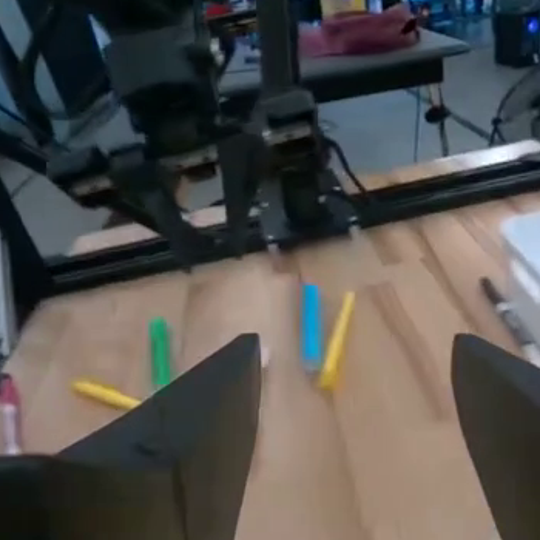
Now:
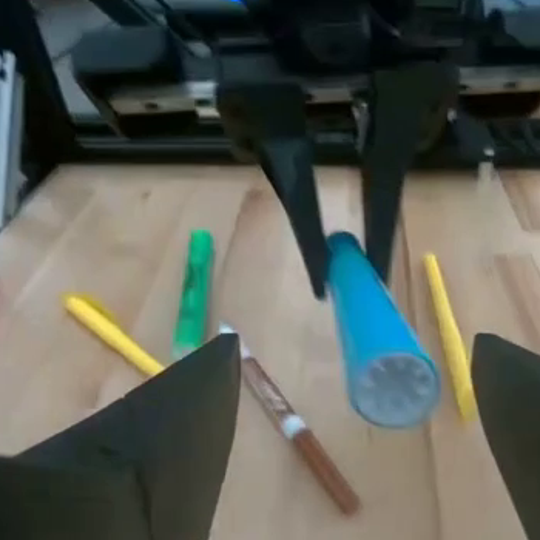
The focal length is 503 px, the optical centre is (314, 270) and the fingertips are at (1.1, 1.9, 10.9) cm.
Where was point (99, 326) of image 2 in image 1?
[102, 394]
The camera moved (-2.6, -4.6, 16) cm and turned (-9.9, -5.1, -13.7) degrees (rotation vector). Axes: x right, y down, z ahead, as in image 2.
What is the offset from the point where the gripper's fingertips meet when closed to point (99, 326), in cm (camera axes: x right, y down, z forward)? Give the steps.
Same point in image 1: (102, 394)
Lens distortion: small
With the camera's turn undone = (102, 394) rotated by (9.9, 5.1, 13.7) degrees = (144, 258)
Disparity in y = 258 - 326 = -68 px
Pixels from centre = 258 - 270 = -12 px
Depth = (focal length · move down - pixels from centre · move ahead) / disparity = (503 · (-4.6) - (-12) · 16) / (-68) = (-2313.8 - (-192)) / (-68) = -2121.8 / (-68) = 31.2 cm
Right of the camera = (x - centre x) · depth / focal length = (99 - 314) · 31.2 / 503 = -13.3 cm
Down from the camera = (y - centre y) · depth / focal length = (326 - 270) · 31.2 / 503 = 3.5 cm
From the fingertips = (right, down, depth) - fingertips = (-13.3, 3.5, 31.2) - (1.1, 1.9, 10.9) = (-14.4, 1.6, 20.3) cm
Between the fingers? no
